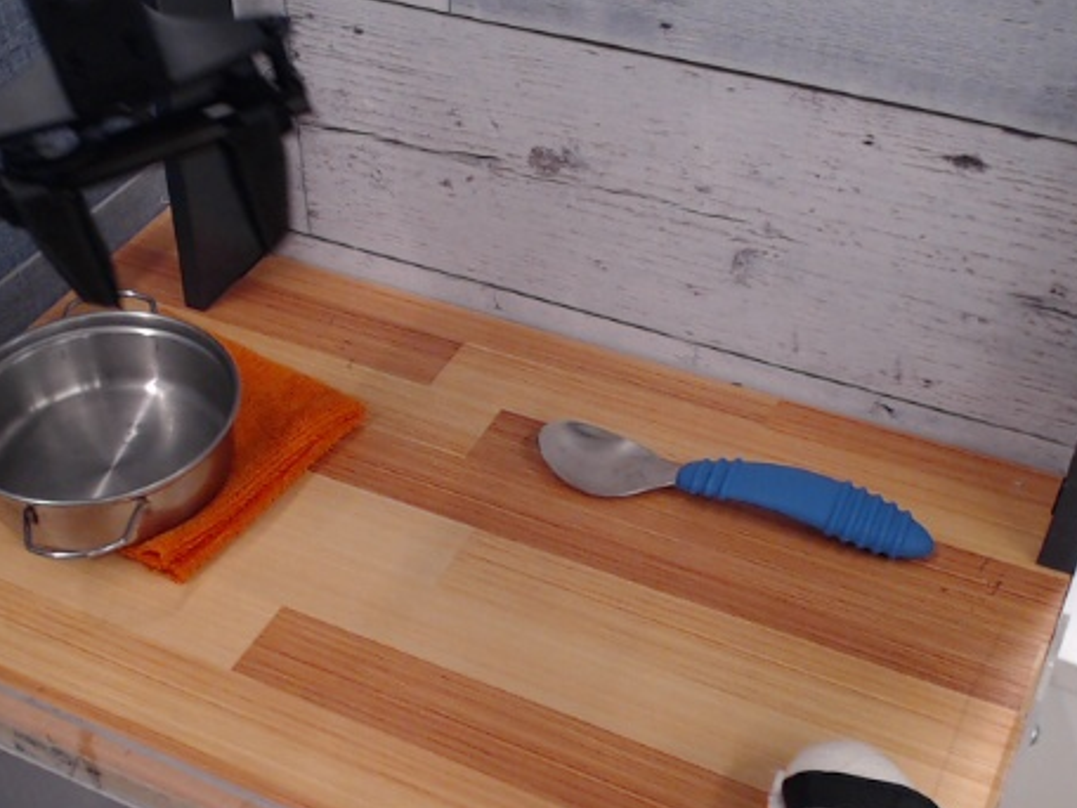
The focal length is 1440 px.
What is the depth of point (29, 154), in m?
0.41
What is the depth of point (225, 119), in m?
0.42
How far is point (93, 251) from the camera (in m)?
0.43
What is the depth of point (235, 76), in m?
0.42
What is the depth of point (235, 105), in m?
0.42
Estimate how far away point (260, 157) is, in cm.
42.2
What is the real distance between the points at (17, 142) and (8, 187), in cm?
1.4
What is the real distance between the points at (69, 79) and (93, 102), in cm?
1.0
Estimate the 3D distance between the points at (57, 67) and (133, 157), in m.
0.04
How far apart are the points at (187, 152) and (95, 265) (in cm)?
4.4
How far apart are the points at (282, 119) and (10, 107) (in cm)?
7.7
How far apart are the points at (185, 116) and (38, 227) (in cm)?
5.4
